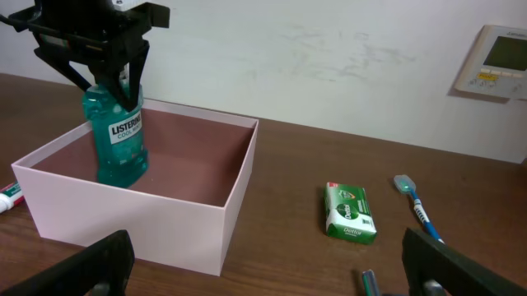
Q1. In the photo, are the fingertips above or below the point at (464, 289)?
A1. The fingertips appear above the point at (464, 289) in the photo.

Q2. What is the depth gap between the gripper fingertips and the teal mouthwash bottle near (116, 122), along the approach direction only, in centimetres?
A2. 21 cm in the pointing direction.

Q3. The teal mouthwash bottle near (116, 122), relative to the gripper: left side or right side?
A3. That's left.

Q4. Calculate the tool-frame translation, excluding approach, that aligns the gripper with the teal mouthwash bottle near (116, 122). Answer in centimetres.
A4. It's 16 cm left and 3 cm down.

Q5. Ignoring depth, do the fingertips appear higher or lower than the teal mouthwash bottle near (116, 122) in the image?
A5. In the image, the fingertips appear lower than the teal mouthwash bottle near (116, 122).

